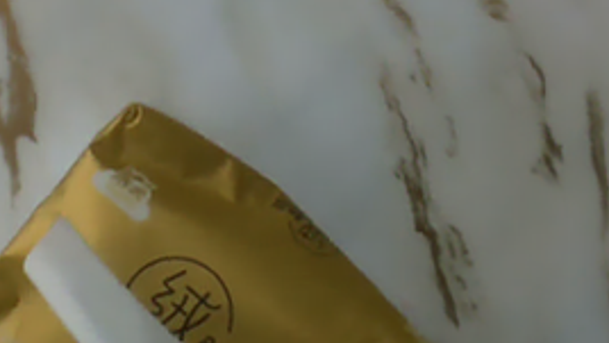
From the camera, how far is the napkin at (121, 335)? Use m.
0.272 m
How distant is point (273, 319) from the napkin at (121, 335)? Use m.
0.042 m
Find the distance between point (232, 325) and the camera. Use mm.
281 mm
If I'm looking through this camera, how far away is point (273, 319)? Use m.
0.284 m
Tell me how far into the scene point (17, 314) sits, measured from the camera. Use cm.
28.1 cm
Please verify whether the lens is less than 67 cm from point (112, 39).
Yes
